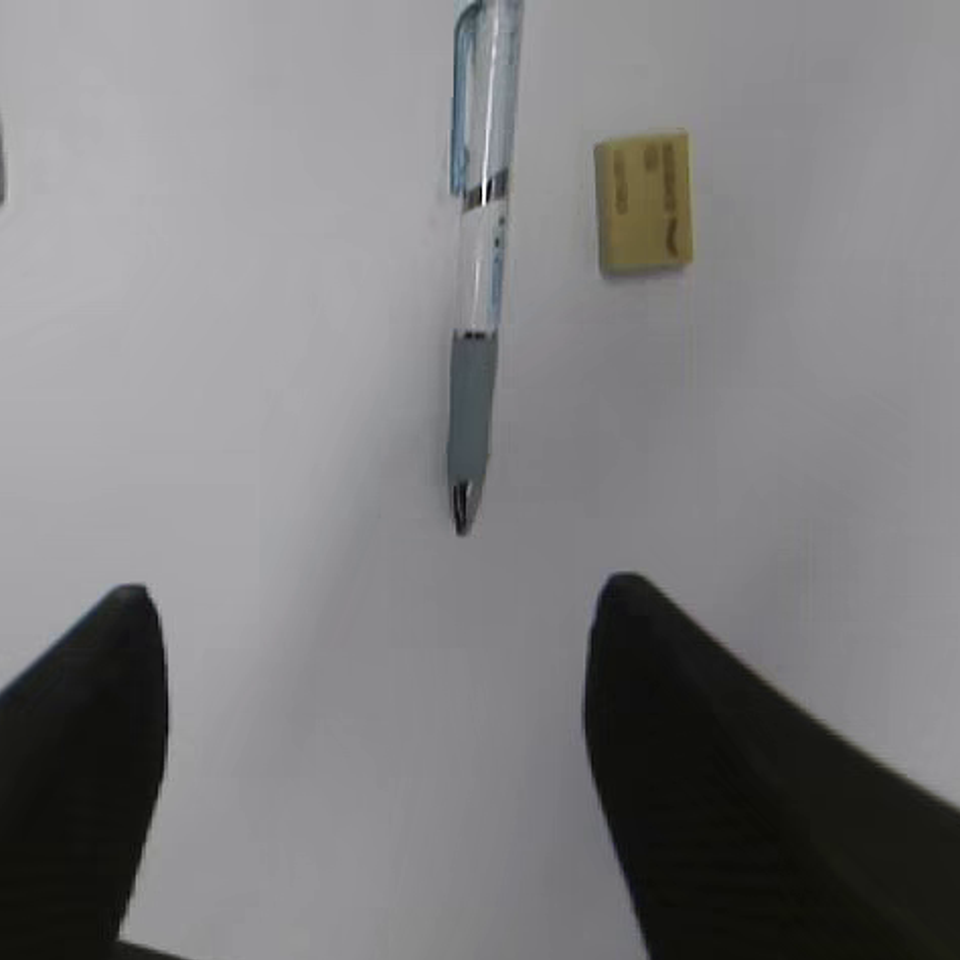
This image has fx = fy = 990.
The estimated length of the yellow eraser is 1.3 inches.
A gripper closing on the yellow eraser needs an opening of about 0.9 inches.
